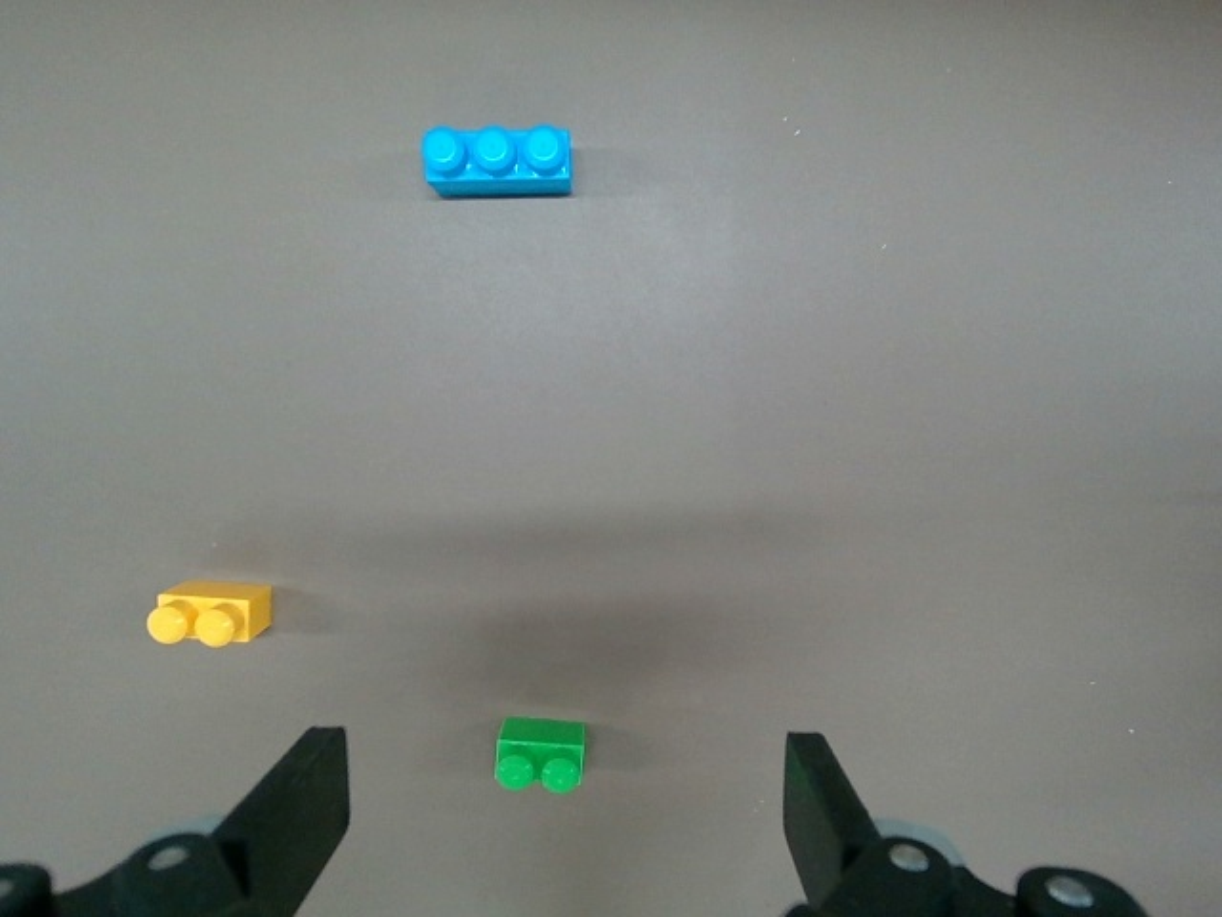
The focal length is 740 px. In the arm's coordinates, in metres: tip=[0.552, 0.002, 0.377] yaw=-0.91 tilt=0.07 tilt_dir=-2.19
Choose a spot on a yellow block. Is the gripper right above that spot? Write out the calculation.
Yellow block: pixel (212, 612)
Where the gripper would land: (592, 470)
Offset right in the image ≈ -0.257 m
Offset up in the image ≈ -0.081 m
Image right, in the arm's axes = (cos(yaw), sin(yaw)) = (cos(-0.91), sin(-0.91)) = (0.614, -0.790)
Image up, in the arm's axes = (-sin(yaw), cos(yaw)) = (0.790, 0.614)
Move = offset right × image right + offset up × image up = -0.257 × (0.614, -0.790) + (-0.081) × (0.790, 0.614) = (-0.222, 0.153) m
Goal = tip + move = (0.552, 0.002) + (-0.222, 0.153) = (0.330, 0.155) m
Length of the move = √((-0.222)² + 0.153²) = 0.270 m
Lined up (within 0.02 m)? 0.270 ≥ 0.02, so no
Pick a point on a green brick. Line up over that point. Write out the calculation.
Green brick: pixel (539, 751)
Where the gripper would land: (592, 470)
Offset right in the image ≈ -0.043 m
Offset up in the image ≈ -0.197 m
Image right, in the arm's axes = (cos(yaw), sin(yaw)) = (cos(-0.91), sin(-0.91)) = (0.614, -0.790)
Image up, in the arm's axes = (-sin(yaw), cos(yaw)) = (0.790, 0.614)
Move = offset right × image right + offset up × image up = -0.043 × (0.614, -0.790) + (-0.197) × (0.790, 0.614) = (-0.182, -0.087) m
Goal = tip + move = (0.552, 0.002) + (-0.182, -0.087) = (0.370, -0.085) m
Length of the move = √((-0.182)² + (-0.087)²) = 0.202 m
Already lined up (within 0.02 m)? 0.202 ≥ 0.02, so no
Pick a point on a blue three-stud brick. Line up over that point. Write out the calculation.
Blue three-stud brick: pixel (497, 161)
Where the gripper would land: (592, 470)
Offset right in the image ≈ -0.054 m
Offset up in the image ≈ 0.204 m
Image right, in the arm's axes = (cos(yaw), sin(yaw)) = (cos(-0.91), sin(-0.91)) = (0.614, -0.790)
Image up, in the arm's axes = (-sin(yaw), cos(yaw)) = (0.790, 0.614)
Move = offset right × image right + offset up × image up = -0.054 × (0.614, -0.790) + 0.204 × (0.790, 0.614) = (0.128, 0.168) m
Goal = tip + move = (0.552, 0.002) + (0.128, 0.168) = (0.680, 0.170) m
Length of the move = √(0.128² + 0.168²) = 0.211 m
Already lined up (within 0.02 m)? 0.211 ≥ 0.02, so no
